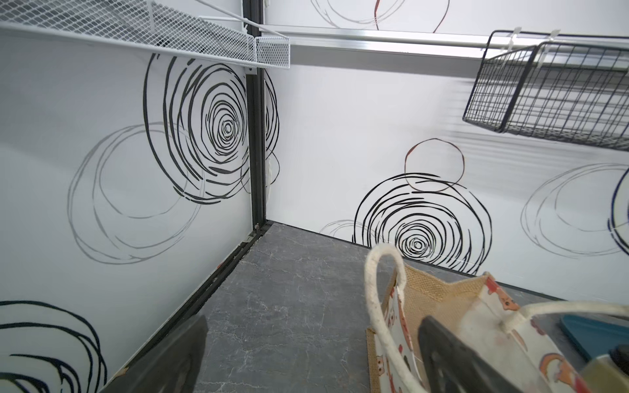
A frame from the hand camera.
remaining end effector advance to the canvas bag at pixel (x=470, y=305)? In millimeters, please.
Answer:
About 141 millimeters, forward only.
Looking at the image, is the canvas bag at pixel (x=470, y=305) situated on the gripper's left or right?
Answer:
Right, judging by the image.
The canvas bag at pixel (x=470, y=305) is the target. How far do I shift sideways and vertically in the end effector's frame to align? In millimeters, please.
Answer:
It's 213 millimeters to the right and 165 millimeters down.
